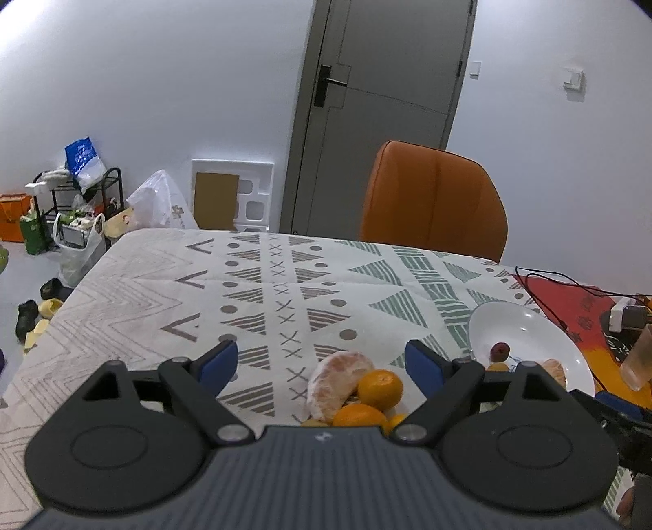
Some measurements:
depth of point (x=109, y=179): 53.0 inches.
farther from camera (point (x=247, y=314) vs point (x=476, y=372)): Point (x=247, y=314).
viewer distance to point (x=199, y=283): 13.7 inches.
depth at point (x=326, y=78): 52.2 inches.
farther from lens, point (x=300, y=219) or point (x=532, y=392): Point (x=300, y=219).
